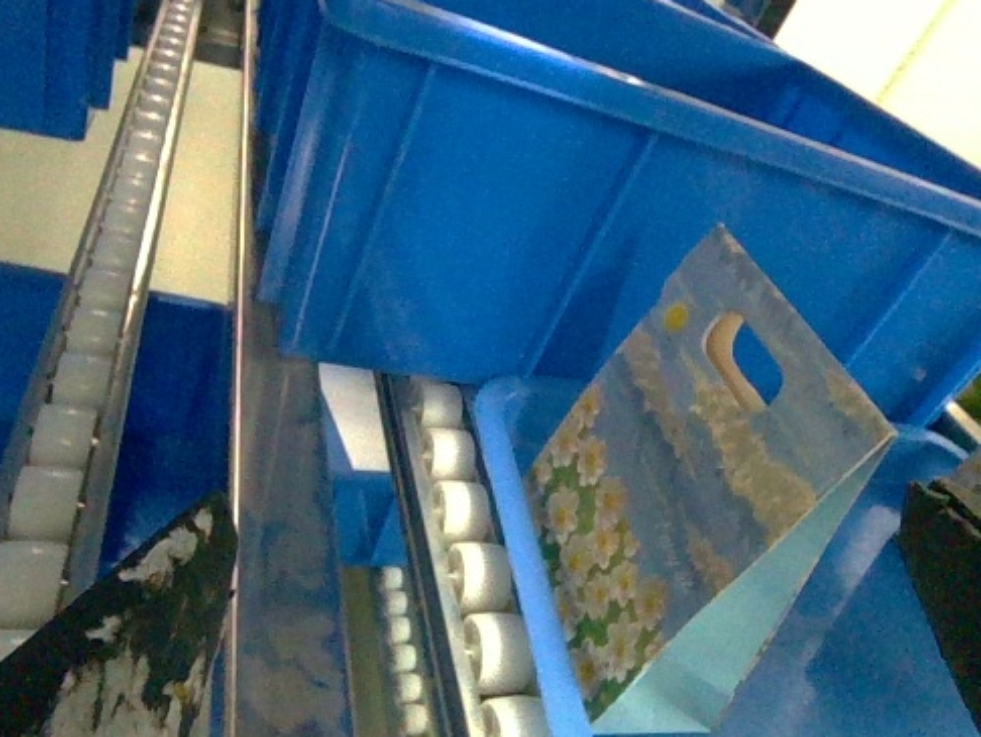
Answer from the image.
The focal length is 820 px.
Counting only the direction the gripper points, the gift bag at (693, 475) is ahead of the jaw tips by 15 cm.
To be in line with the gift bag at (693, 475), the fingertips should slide 6 cm right.
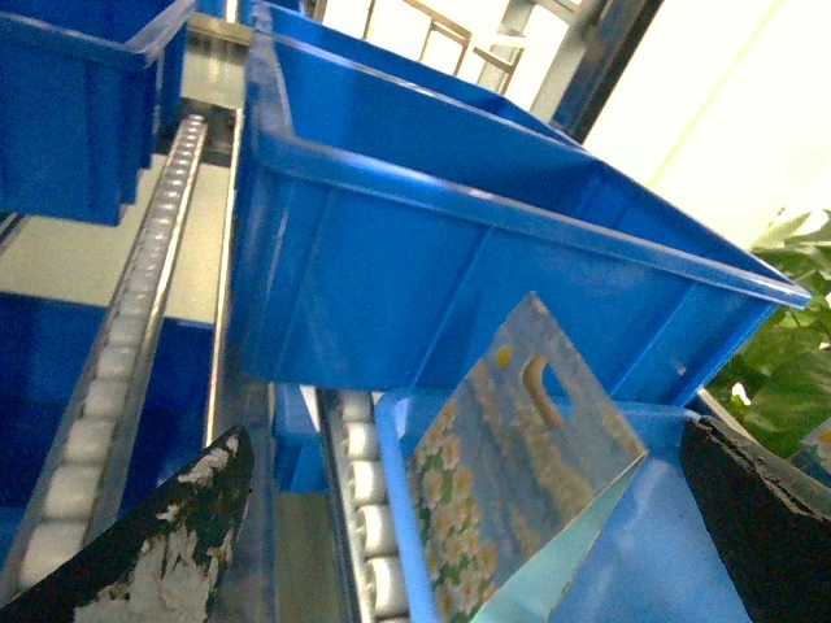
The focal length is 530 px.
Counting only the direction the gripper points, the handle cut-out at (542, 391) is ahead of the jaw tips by 13 cm.
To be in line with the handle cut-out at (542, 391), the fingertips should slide 5 cm right.
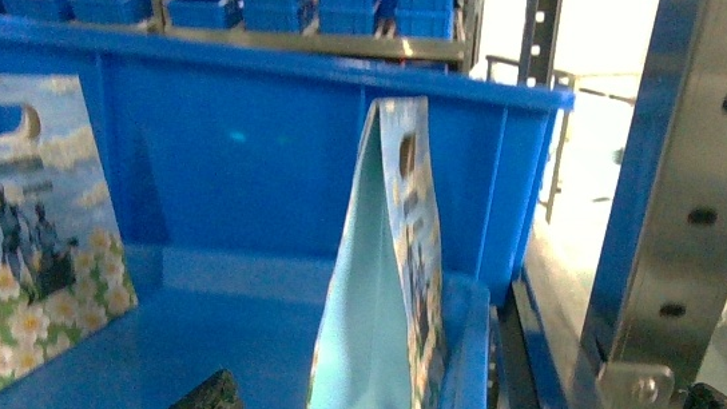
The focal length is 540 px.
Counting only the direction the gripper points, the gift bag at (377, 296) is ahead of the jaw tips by 13 cm.
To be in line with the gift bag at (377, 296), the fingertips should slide 3 cm left.
